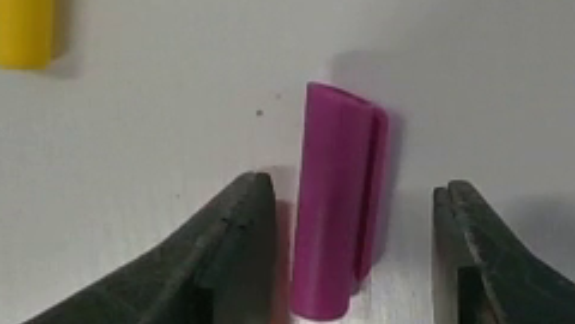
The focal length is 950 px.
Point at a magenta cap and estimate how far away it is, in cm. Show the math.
Pixel: (336, 198)
Edges: (330, 319), (348, 94)
Size in the image = √((348 − 330)² + (319 − 94)²) = 226 px
Physical size ≈ 4.1 cm
Depth = focal length × physical size ÷ size in the image = 950 × 4.1 ÷ 226 = 17.2 cm
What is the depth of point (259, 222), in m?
0.13
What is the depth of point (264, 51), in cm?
17.2
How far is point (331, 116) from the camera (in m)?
0.16
